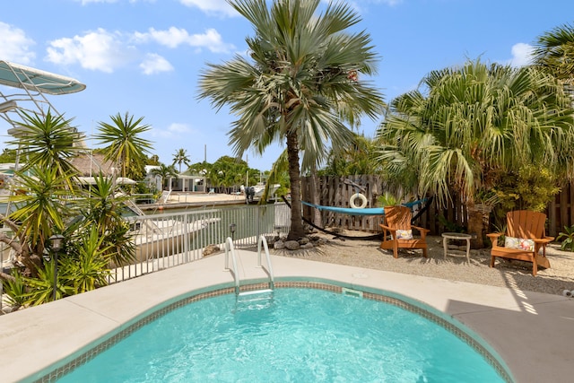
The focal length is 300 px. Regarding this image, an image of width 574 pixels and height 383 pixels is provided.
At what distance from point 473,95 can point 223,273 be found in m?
5.31

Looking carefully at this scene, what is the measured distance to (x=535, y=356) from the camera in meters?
2.48

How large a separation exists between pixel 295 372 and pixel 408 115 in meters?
5.58

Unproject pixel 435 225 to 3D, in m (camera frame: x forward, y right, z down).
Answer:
(8.30, 4.10, 0.94)

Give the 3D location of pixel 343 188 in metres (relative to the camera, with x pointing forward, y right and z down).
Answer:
(9.70, 1.84, -0.09)

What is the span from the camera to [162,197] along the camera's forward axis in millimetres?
30359

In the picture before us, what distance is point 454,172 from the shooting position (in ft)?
18.4

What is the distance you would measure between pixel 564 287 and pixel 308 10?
6.43m

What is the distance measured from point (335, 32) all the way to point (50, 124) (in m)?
5.58

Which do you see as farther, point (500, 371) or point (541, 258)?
point (541, 258)

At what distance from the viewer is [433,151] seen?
17.2 feet

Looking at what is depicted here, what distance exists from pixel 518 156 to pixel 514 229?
1246mm

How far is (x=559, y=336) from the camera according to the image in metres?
2.83

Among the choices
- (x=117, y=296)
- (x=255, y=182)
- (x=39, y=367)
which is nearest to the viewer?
(x=39, y=367)

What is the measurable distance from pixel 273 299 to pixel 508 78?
18.7 feet

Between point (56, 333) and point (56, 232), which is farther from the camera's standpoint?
point (56, 232)

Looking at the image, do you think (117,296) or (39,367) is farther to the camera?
(117,296)

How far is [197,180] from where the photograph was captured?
59781 mm

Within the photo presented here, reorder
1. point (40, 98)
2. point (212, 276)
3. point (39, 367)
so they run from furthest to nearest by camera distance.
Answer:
point (40, 98) > point (212, 276) > point (39, 367)

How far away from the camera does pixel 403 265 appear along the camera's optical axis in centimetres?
567

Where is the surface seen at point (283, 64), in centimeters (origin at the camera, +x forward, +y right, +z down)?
(637, -7, -269)

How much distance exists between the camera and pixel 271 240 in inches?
299

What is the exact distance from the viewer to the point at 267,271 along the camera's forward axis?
513cm
